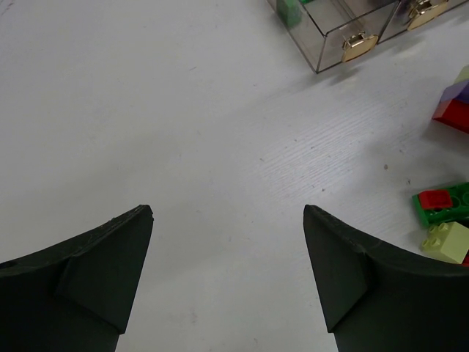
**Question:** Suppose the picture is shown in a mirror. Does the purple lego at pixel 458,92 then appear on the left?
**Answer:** Yes.

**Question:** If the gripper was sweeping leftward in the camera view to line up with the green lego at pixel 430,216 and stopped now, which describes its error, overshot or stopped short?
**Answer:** Overshot.

